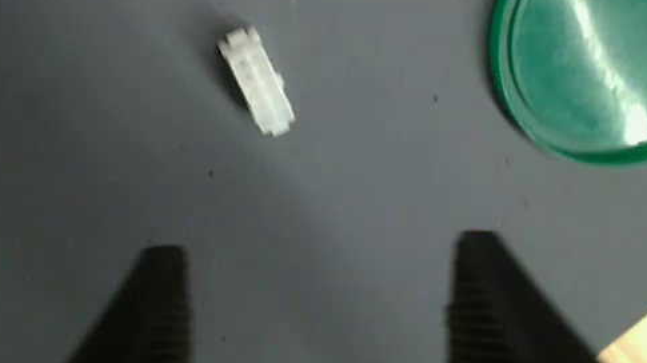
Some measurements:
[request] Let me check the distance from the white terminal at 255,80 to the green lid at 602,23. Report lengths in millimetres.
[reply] 111 millimetres.
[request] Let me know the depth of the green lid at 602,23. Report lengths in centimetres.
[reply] 25.0 centimetres.
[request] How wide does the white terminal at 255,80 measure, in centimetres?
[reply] 1.1 centimetres.
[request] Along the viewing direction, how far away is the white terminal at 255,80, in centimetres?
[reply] 22.1 centimetres.
